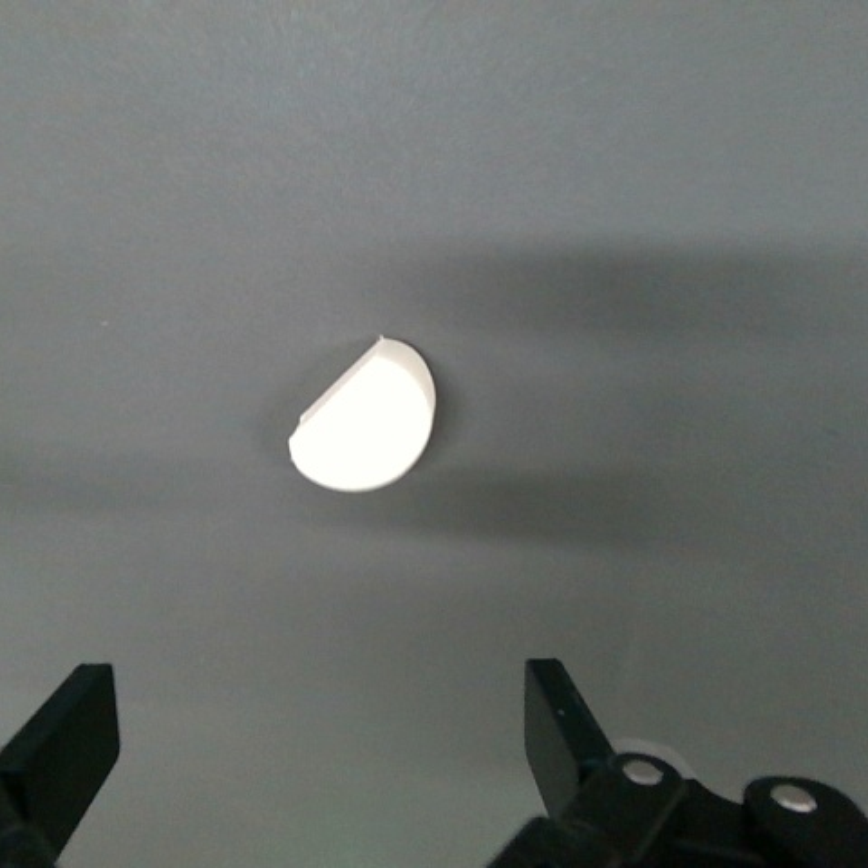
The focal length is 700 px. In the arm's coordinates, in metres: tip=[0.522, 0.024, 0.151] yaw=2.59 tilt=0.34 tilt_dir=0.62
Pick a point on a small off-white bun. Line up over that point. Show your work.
Small off-white bun: at (362, 418)
Where the gripper would land: (382, 478)
Gap right in the picture ≈ -0.007 m
Gap up in the picture ≈ 0.024 m
Picture right, in the arm's axes = (cos(yaw), sin(yaw)) = (cos(2.59), sin(2.59)) = (-0.852, 0.524)
Picture up, in the arm's axes = (-sin(yaw), cos(yaw)) = (-0.524, -0.852)
Move = gap right * picture right + gap up * picture up = -0.007 * (-0.852, 0.524) + 0.024 * (-0.524, -0.852) = (-0.007, -0.024) m
Goal = tip + move = (0.522, 0.024) + (-0.007, -0.024) = (0.515, 0.000) m
Length of the move = sqrt((-0.007)^2 + (-0.024)^2) = 0.025 m
Lined up before moving (within 0.02 m)? 0.025 >= 0.02, so no
